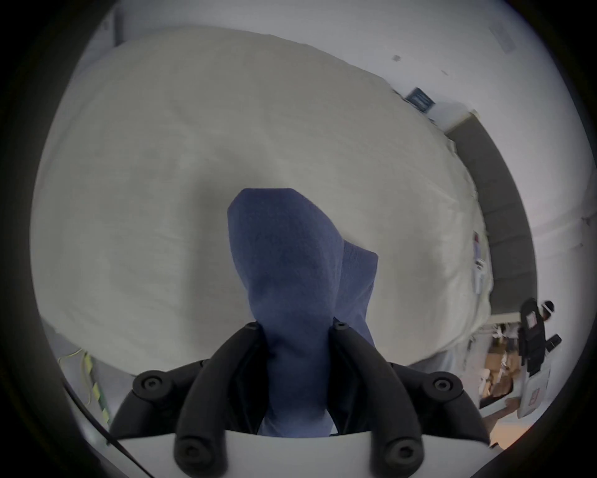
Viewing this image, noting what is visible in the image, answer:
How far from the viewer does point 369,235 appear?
269mm

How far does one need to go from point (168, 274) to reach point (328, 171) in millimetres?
264

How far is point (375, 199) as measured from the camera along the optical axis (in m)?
0.295

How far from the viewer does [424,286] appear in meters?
0.304

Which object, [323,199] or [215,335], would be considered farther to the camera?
[323,199]

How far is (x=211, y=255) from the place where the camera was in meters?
0.179

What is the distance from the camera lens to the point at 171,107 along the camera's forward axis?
0.608 ft

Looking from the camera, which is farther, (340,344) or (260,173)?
(260,173)

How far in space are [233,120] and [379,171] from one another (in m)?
0.285

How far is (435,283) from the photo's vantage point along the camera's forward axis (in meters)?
0.322

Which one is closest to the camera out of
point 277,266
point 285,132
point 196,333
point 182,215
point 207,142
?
point 277,266

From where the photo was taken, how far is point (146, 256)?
0.488ft

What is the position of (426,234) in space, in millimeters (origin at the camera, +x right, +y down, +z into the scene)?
(296, -12, 341)

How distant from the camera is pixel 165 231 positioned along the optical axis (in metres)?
0.163

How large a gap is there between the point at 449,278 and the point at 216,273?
52.6 centimetres

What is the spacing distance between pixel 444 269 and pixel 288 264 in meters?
0.460

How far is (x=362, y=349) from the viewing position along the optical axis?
0.221 feet

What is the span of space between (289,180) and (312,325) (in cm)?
19.7

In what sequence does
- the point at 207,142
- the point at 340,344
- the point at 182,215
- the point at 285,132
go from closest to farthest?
the point at 340,344 < the point at 182,215 < the point at 207,142 < the point at 285,132

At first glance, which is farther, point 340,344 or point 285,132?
point 285,132

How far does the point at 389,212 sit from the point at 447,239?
0.268m

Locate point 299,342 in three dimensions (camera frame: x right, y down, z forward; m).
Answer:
(0.000, 0.053, 0.082)

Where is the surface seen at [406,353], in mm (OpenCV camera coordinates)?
(208, 220, 253)
